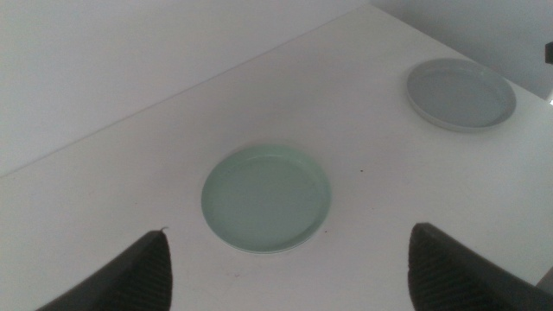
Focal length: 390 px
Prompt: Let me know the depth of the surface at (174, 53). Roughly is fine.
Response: approx. 67 cm

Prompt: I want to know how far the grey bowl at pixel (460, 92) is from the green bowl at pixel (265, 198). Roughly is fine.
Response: approx. 41 cm

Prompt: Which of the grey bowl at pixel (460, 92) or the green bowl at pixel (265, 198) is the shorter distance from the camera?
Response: the green bowl

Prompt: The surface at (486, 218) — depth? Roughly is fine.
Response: approx. 54 cm

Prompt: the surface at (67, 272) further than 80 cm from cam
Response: no

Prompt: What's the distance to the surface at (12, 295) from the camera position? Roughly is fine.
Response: approx. 50 cm

